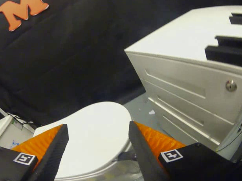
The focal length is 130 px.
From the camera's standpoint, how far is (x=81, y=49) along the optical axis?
2.340ft

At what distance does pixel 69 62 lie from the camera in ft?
2.404

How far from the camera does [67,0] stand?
542 millimetres

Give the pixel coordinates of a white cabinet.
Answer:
[188,86]

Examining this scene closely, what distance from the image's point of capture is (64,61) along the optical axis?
72.1 cm

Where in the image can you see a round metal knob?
(231,85)

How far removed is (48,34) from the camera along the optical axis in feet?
2.026

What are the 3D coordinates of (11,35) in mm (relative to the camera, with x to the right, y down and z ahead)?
(-703, -397, 532)

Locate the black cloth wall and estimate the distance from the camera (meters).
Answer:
(78, 58), 0.738 meters

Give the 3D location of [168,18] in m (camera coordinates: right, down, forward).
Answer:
(0.367, -0.570, 0.748)

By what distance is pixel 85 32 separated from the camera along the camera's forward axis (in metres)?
0.670

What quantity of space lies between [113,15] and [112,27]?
0.097 meters

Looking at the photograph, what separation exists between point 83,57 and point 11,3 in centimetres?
72.0

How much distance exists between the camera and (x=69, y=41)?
26.44 inches

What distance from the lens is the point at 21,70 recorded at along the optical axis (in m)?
0.665

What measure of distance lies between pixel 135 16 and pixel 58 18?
49.1cm

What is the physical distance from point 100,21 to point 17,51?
1.922ft
